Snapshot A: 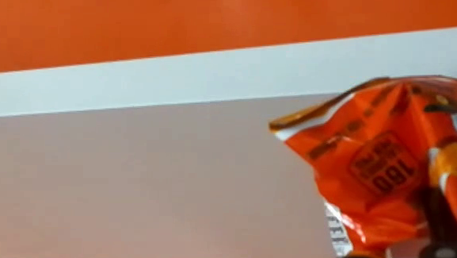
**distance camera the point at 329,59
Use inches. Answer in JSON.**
{"answer_in": 8.6}

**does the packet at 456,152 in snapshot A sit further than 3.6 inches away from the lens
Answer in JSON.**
{"answer": true}

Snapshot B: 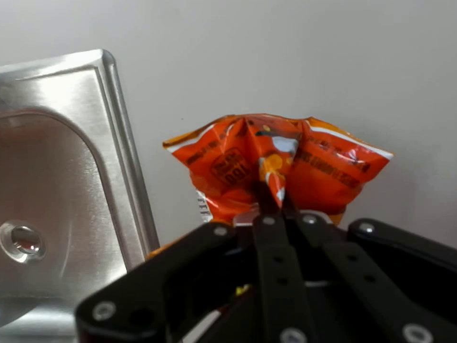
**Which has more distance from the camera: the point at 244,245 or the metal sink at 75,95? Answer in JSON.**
{"answer": "metal sink at 75,95"}

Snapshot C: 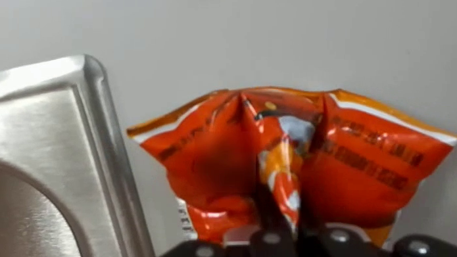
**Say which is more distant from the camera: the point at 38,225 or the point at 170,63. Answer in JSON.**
{"answer": "point at 38,225"}

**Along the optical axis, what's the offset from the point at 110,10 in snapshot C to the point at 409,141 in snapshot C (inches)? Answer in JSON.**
{"answer_in": -1.2}

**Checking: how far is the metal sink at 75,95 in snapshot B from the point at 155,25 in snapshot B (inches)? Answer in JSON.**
{"answer_in": 3.0}

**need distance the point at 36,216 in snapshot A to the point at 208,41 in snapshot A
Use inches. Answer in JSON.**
{"answer_in": 11.2}

